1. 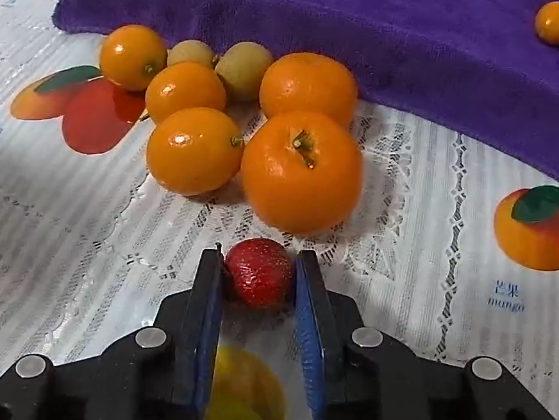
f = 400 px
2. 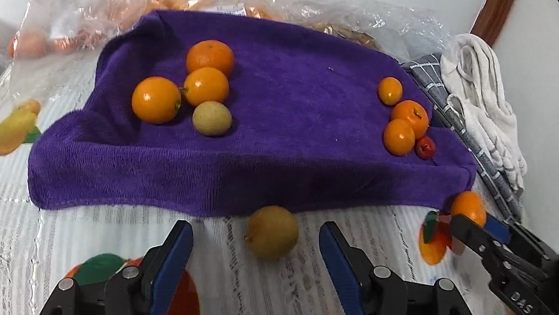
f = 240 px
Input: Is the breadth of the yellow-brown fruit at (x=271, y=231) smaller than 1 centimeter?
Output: no
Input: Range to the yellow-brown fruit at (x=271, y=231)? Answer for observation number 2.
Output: 11.1 centimeters
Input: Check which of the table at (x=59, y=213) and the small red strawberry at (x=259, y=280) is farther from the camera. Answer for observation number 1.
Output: the table
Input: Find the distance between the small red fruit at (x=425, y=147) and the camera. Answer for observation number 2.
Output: 19.5 centimeters
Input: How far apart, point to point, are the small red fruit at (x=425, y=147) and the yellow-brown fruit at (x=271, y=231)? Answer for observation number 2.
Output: 18.9 centimeters
